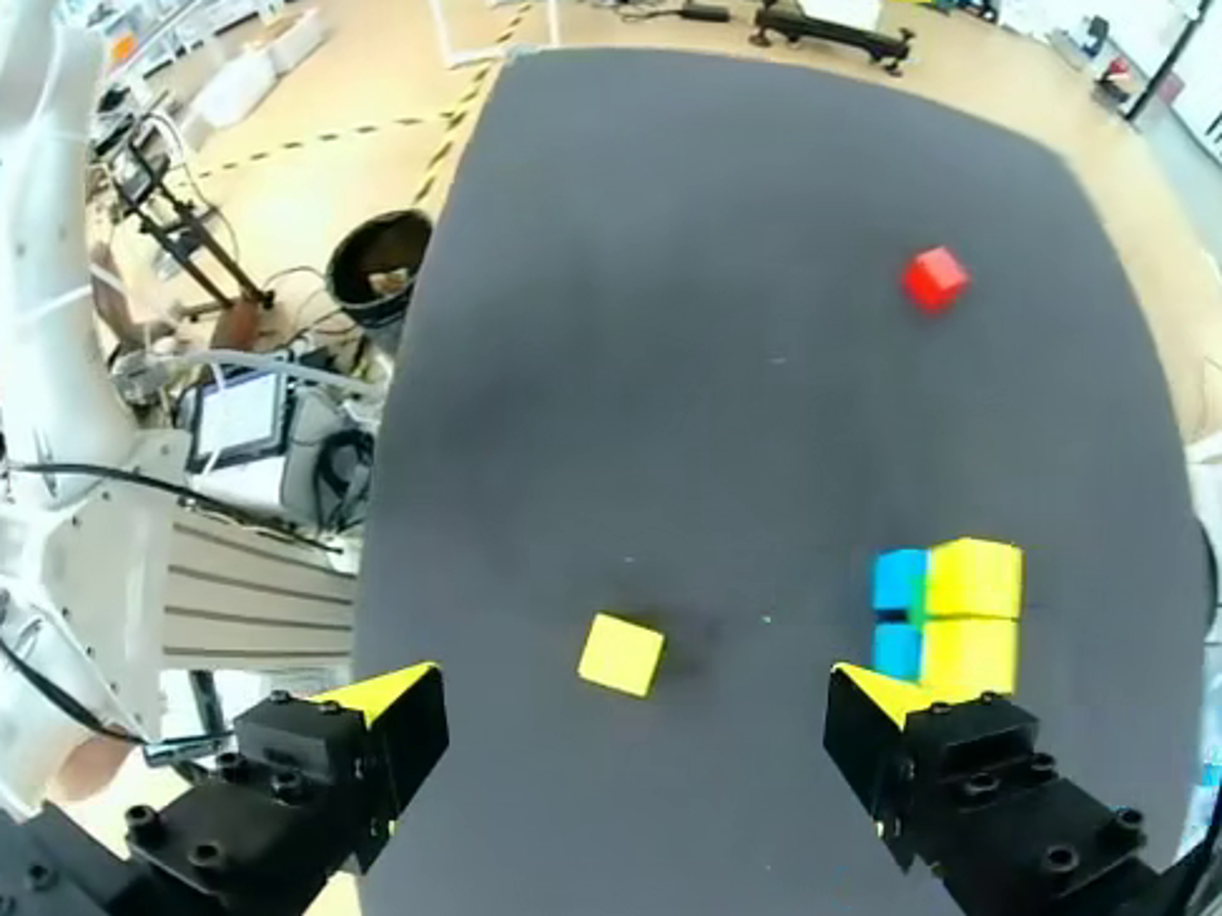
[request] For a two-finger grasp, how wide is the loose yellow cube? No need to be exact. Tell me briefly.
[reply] Something like 33 millimeters.
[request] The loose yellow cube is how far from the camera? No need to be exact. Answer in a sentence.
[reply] Its depth is about 230 millimeters.
